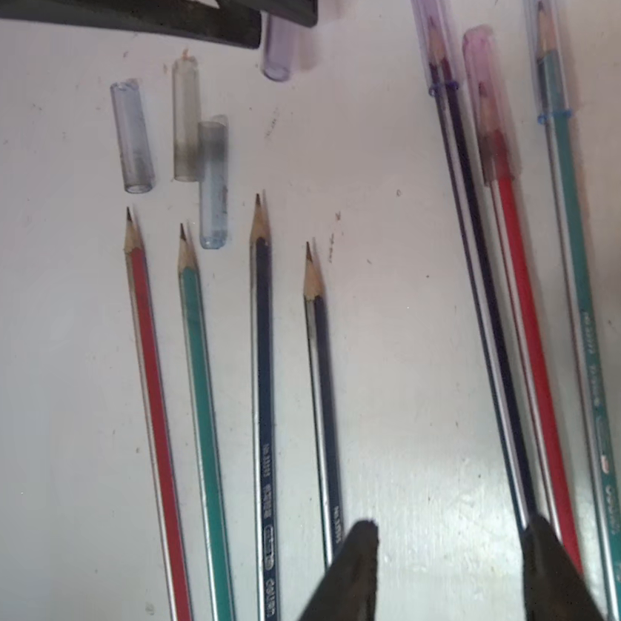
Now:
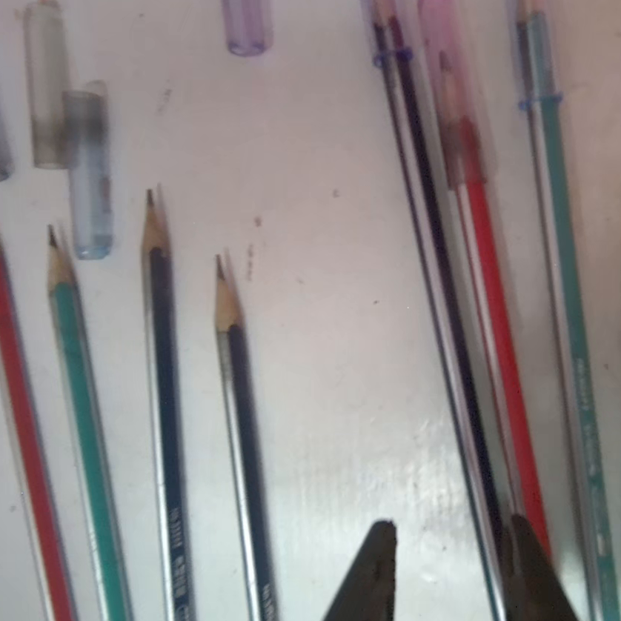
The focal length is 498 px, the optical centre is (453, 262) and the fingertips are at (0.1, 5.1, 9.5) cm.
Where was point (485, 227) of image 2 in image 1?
[512, 213]
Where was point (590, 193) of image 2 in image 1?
[594, 185]
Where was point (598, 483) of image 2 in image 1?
[602, 413]
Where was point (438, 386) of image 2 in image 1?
[475, 339]
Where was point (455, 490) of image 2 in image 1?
[488, 424]
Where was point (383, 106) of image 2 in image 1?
[435, 124]
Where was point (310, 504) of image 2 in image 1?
[372, 441]
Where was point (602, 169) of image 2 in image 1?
[603, 166]
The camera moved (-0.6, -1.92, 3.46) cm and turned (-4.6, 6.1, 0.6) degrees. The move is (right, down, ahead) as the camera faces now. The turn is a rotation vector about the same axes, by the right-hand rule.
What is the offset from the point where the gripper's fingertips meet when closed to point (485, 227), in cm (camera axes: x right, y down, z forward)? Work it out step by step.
Match in image 1: (512, 213)
Lens distortion: small
With the camera's turn undone = (512, 213) rotated by (4.6, -6.1, -0.6) degrees = (458, 172)
Parallax in y = 172 - 227 = -55 px
Pixels from centre = 172 - 262 = -90 px
Depth = (focal length * move down - pixels from centre * move ahead) / parallax = (498 * (-1.92) - (-90) * 3.46) / (-55) = (-956.16 - (-311.4)) / (-55) = -644.76 / (-55) = 11.7 cm
Right of the camera = (x - centre x) * depth / focal length = (485 - 453) * 11.7 / 498 = 0.8 cm
Down from the camera = (y - centre y) * depth / focal length = (227 - 262) * 11.7 / 498 = -0.8 cm
Offset = (right, down, depth) - fingertips = (0.8, -0.8, 11.7) - (0.1, 5.1, 9.5) = (0.7, -5.9, 2.2) cm
Would closing now pinch that exact spot? no
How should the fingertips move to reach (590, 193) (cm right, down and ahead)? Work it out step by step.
Match in image 1: (594, 185)
Lens distortion: small
With the camera's turn undone = (594, 185) rotated by (4.6, -6.1, -0.6) degrees = (539, 145)
Parallax in x = 539 - 590 = -51 px
Pixels from centre = 539 - 453 = 86 px
Depth = (focal length * move right - pixels from centre * move ahead) / parallax = (498 * (-0.6) - 86 * 3.46) / (-51) = (-298.8 - 297.56) / (-51) = -596.36 / (-51) = 11.7 cm
Right of the camera = (x - centre x) * depth / focal length = (590 - 453) * 11.7 / 498 = 3.2 cm
Down from the camera = (y - centre y) * depth / focal length = (193 - 262) * 11.7 / 498 = -1.6 cm
Offset = (right, down, depth) - fingertips = (3.2, -1.6, 11.7) - (0.1, 5.1, 9.5) = (3.1, -6.7, 2.2) cm
Would closing now pinch that exact spot? no
